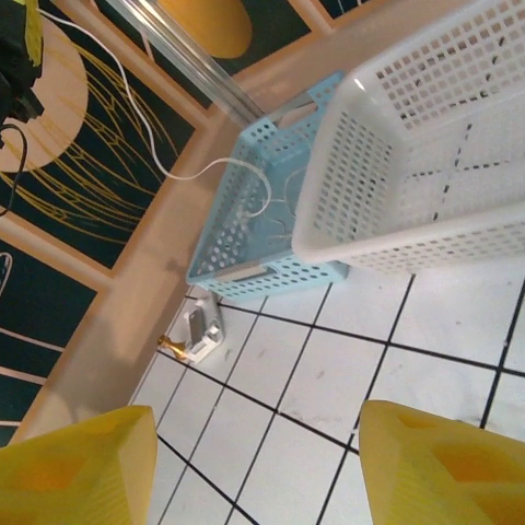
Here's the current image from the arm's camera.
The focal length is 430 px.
### What's the camera depth reading for the blue basket located at 242,272 (centimetres)? Roughly is fine. Just the number.
49

